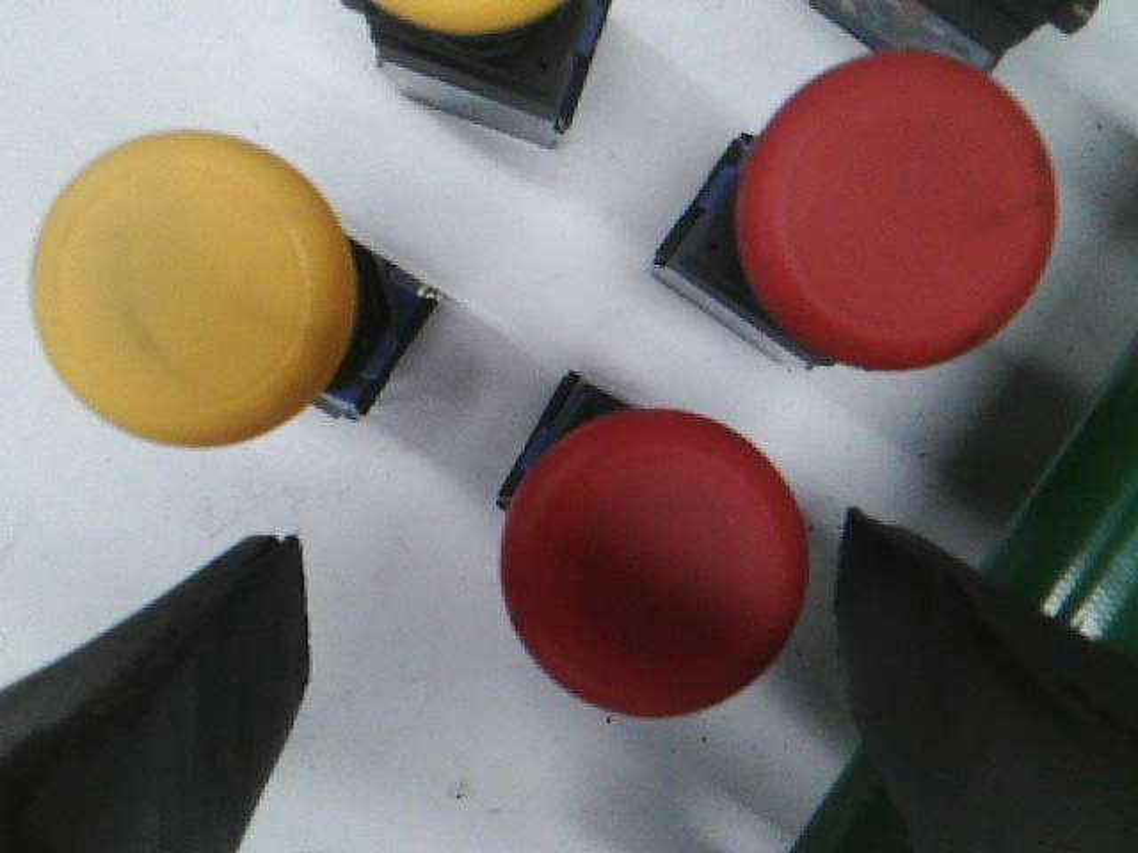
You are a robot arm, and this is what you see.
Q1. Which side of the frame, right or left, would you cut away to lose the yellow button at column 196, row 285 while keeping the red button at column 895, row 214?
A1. Left.

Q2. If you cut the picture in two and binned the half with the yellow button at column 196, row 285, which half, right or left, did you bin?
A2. Left.

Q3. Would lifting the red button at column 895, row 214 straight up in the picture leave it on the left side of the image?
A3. No.

